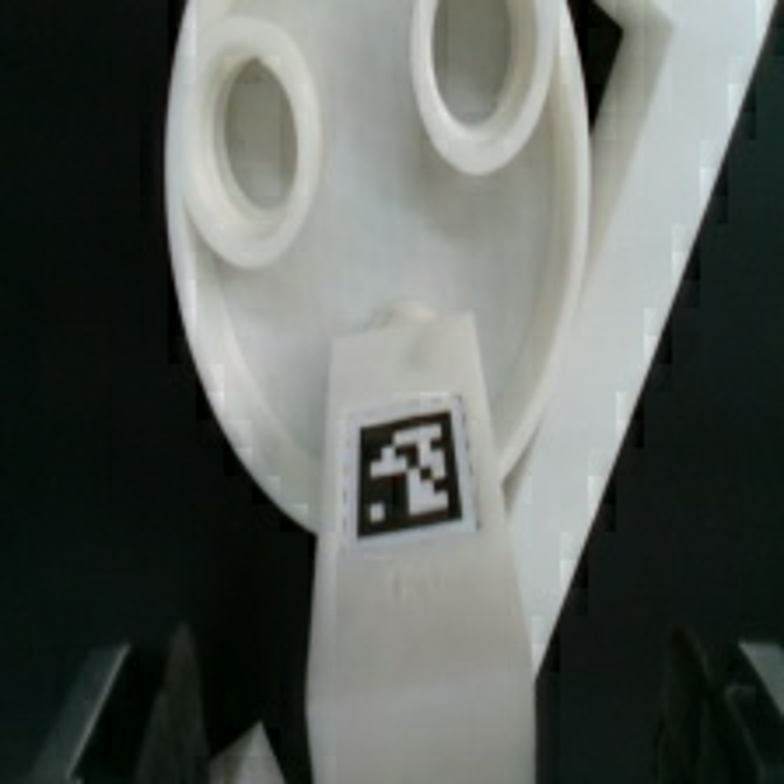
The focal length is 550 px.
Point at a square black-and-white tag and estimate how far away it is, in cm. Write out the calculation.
Location: (407, 474)
Opposite edges: (343, 474), (465, 463)
Size in pixels = sqrt((465 - 343)^2 + (474 - 463)^2) = 122 px
Physical size: about 2.5 cm
Distance = focal length * physical size / size in pixels = 550 * 2.5 / 122 = 11.3 cm
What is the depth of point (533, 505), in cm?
14.9
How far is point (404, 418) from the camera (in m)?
0.120
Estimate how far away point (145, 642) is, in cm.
18.8
